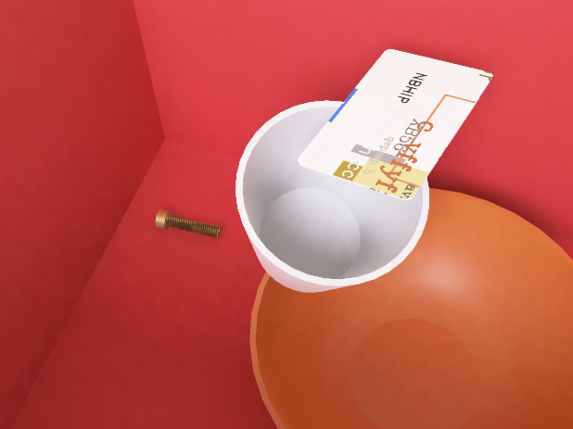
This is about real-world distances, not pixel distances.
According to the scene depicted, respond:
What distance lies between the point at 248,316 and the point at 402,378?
0.321 feet

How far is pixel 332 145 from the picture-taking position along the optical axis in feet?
1.061

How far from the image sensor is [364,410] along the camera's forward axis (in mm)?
411

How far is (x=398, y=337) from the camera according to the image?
436mm

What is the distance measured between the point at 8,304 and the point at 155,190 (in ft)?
0.492

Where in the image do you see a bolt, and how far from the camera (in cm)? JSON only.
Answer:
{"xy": [185, 224], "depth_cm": 47.6}

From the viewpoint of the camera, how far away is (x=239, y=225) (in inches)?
19.15

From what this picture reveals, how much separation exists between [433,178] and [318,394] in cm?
15.5

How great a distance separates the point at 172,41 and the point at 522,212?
0.785 feet

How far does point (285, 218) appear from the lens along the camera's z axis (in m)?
0.401

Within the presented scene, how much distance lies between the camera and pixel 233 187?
1.653ft

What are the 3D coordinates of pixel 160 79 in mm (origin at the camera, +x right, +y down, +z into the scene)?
(-80, -86, 477)

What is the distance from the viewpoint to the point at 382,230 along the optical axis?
372mm

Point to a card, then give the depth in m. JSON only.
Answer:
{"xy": [396, 123], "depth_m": 0.327}

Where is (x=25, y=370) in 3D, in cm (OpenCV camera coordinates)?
(-14.6, 8.7, 41.3)

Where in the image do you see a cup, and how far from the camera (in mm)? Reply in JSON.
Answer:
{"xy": [319, 210], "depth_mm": 404}

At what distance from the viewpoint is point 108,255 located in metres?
0.475

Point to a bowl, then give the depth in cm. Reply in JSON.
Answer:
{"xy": [443, 367], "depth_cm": 42.5}
